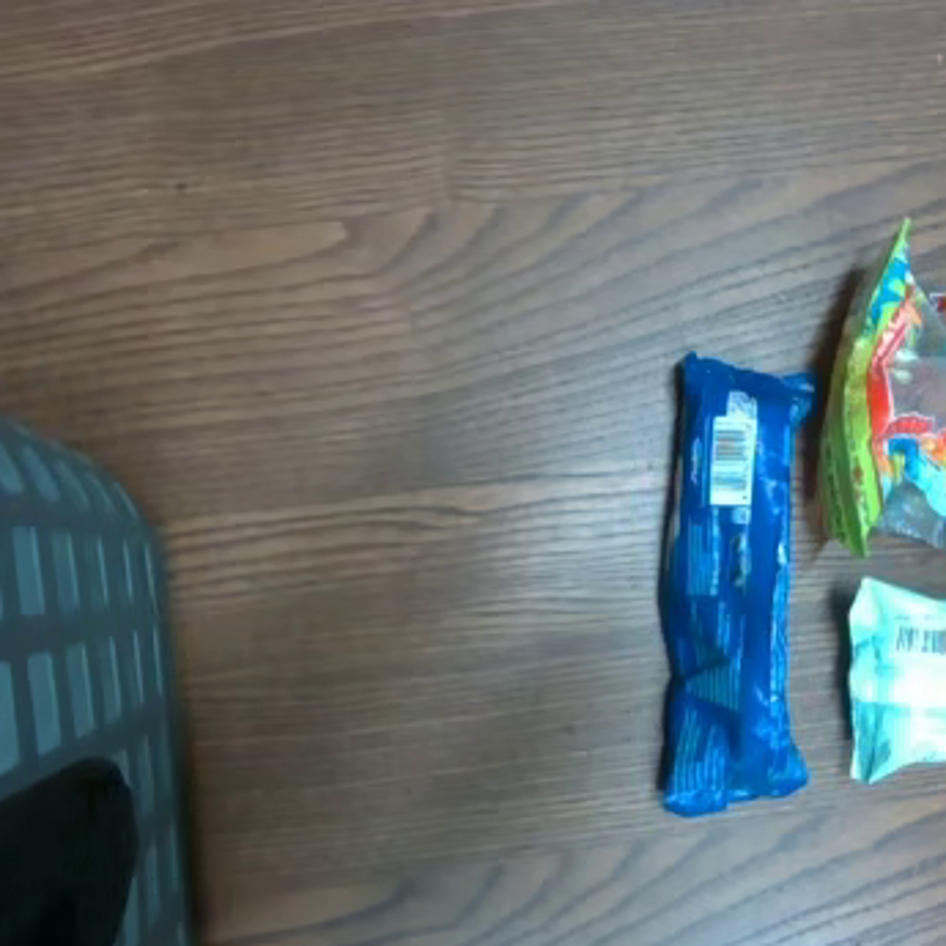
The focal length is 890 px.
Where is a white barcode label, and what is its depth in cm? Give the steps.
Position in the image: (736, 429)
Opposite edges: (729, 507), (735, 414)
Size in pixels = sqrt((735 - 729)^2 + (507 - 414)^2) = 93 px
Real size: about 3.8 cm
Depth = focal length * real size / size in pixels = 890 * 3.8 / 93 = 36.4 cm
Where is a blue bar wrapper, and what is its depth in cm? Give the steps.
Position in the image: (736, 763)
Opposite edges: (733, 802), (739, 369)
Size in pixels = sqrt((739 - 733)^2 + (802 - 369)^2) = 433 px
Real size: about 17.8 cm
Depth = focal length * real size / size in pixels = 890 * 17.8 / 433 = 36.6 cm
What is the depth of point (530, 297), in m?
0.39
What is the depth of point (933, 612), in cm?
36.2
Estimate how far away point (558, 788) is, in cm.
37.9
